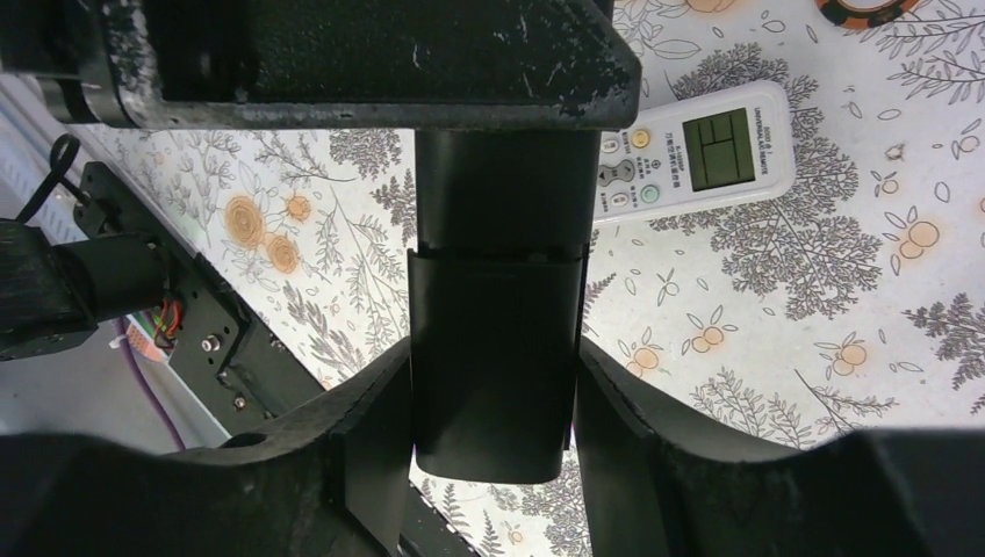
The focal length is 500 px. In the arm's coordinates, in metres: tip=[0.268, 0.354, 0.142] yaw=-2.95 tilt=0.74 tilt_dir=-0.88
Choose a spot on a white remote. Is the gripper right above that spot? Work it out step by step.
White remote: at (703, 156)
Where the gripper would land: (494, 345)
Gap right in the image ≈ 0.048 m
Gap up in the image ≈ 0.055 m
Image right, in the arm's axes = (cos(yaw), sin(yaw)) = (cos(-2.95), sin(-2.95)) = (-0.982, -0.190)
Image up, in the arm's axes = (-sin(yaw), cos(yaw)) = (0.190, -0.982)
Move = gap right × image right + gap up × image up = 0.048 × (-0.982, -0.190) + 0.055 × (0.190, -0.982) = (-0.037, -0.063) m
Target = tip + move = (0.268, 0.354) + (-0.037, -0.063) = (0.231, 0.291) m
Distance to move = √((-0.037)² + (-0.063)²) = 0.073 m
Lined up (within 0.02 m)? 0.073 ≥ 0.02, so no
